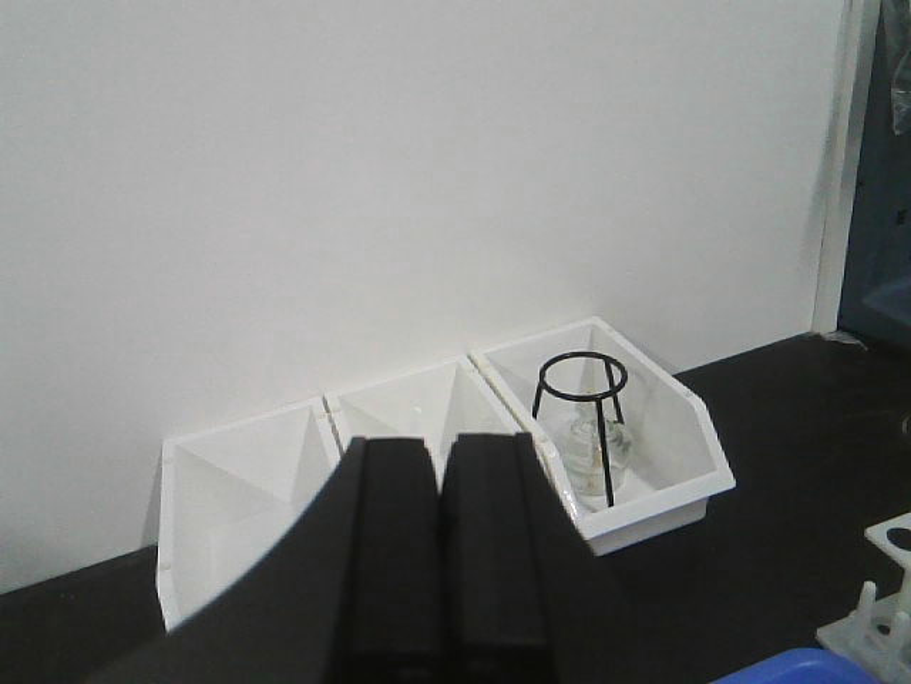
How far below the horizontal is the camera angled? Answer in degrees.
30
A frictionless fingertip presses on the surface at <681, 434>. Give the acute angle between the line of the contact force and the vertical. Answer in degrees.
85
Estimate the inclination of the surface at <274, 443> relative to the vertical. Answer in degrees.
2
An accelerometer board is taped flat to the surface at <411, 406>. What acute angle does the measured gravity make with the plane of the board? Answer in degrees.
4
